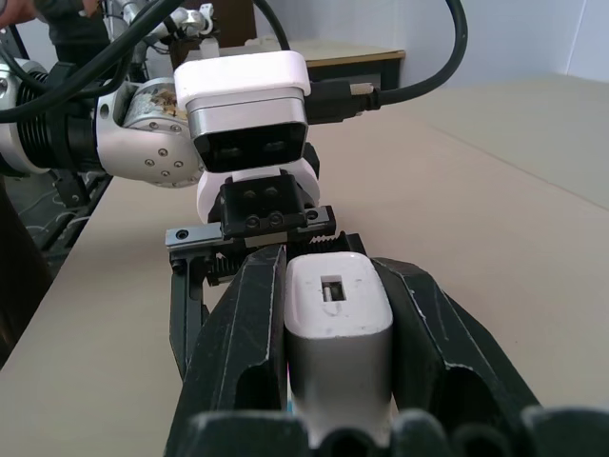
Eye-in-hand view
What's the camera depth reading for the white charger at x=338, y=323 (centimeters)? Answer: 7.3cm
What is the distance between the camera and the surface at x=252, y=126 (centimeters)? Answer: 12.8cm
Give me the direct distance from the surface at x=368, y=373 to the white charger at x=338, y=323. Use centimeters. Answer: 1.2cm
